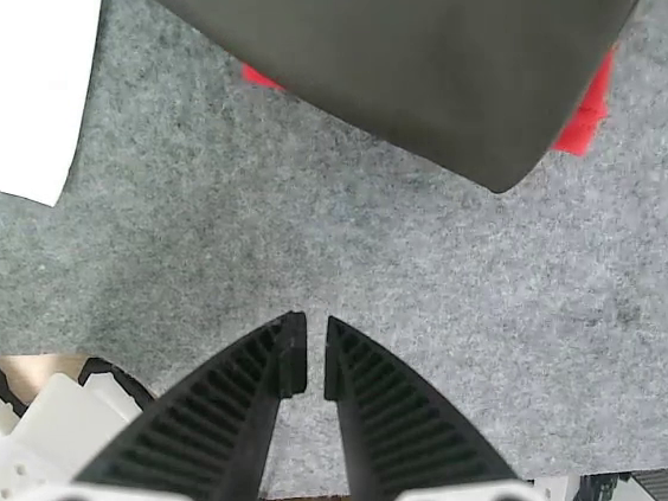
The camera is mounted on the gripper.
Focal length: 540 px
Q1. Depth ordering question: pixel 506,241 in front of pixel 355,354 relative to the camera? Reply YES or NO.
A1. NO

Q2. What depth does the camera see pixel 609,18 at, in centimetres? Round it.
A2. ~15 cm

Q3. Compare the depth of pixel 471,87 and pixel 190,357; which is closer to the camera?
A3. Pixel 471,87

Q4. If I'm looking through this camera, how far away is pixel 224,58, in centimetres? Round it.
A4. ~22 cm

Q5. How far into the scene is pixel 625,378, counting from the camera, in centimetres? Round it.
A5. ~30 cm

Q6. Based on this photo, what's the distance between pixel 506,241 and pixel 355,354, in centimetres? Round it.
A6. ~17 cm

